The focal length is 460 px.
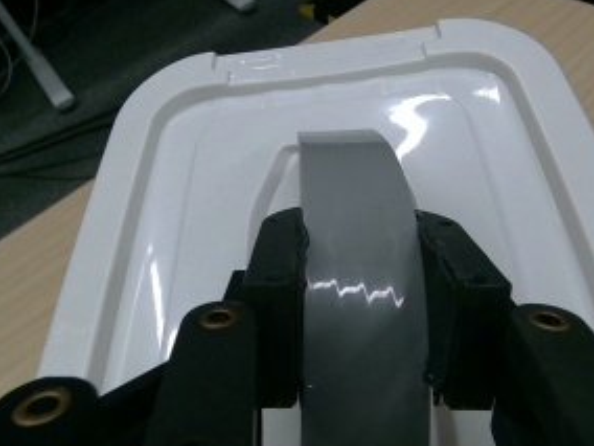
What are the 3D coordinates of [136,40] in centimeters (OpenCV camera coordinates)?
(-61.6, -70.3, 178.7)

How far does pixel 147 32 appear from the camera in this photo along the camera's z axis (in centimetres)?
180.9

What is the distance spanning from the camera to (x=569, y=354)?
0.202ft

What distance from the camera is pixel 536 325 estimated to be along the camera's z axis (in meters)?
0.068

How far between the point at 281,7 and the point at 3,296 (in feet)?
5.419

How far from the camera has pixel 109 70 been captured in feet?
5.567

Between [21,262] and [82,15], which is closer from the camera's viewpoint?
[21,262]

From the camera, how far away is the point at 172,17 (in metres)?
1.838

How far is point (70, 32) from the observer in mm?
1917

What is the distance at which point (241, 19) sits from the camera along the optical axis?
1735 mm

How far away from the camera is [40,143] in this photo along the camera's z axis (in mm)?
1513

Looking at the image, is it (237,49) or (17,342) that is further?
(237,49)

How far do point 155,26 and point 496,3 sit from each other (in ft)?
5.427

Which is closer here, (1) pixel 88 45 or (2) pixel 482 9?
(2) pixel 482 9

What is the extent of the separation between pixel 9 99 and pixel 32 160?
396 millimetres

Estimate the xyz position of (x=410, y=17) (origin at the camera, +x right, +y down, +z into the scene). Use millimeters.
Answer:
(120, -215, 472)

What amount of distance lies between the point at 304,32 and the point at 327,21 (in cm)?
8.8
